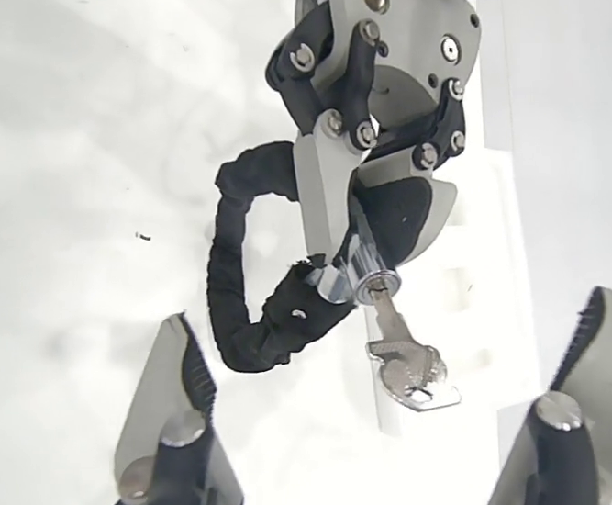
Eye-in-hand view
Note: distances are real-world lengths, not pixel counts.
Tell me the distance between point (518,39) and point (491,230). 134.5 centimeters
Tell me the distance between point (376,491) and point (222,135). 39.5 centimeters
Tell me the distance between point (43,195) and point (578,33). 194.3 centimeters
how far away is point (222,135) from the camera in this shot 44.9 centimeters
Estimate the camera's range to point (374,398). 45.4 centimeters
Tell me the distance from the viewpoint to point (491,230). 49.1 centimeters
